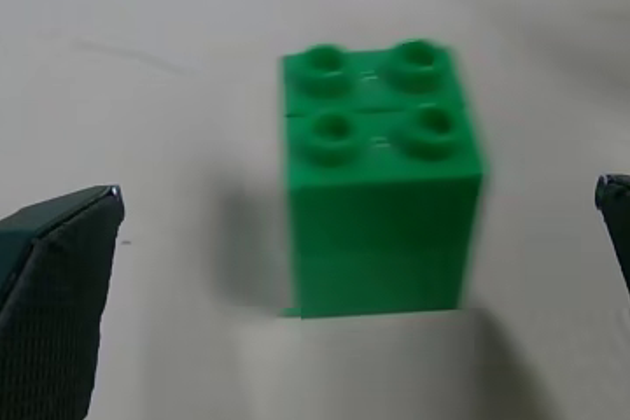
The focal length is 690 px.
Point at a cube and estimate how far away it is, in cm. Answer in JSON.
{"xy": [378, 179], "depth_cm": 10.0}
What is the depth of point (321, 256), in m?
0.11
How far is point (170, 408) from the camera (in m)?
0.12
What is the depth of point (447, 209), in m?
0.10
